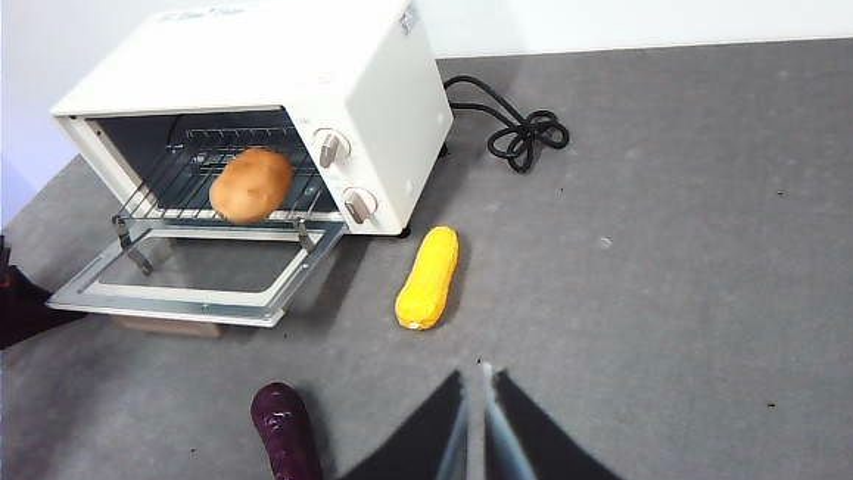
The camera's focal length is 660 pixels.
- How wide does the yellow corn cob measure? Measure in mm.
- approx. 41 mm
